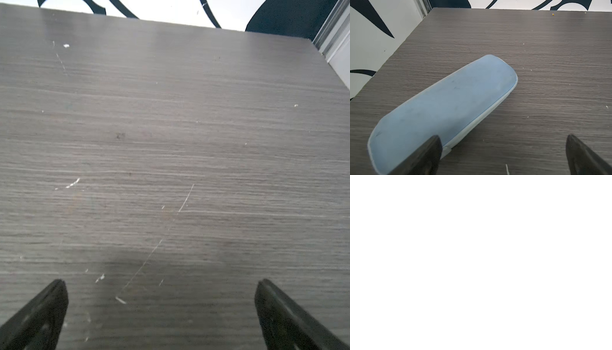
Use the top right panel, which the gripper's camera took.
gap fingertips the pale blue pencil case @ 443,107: 8.4 centimetres
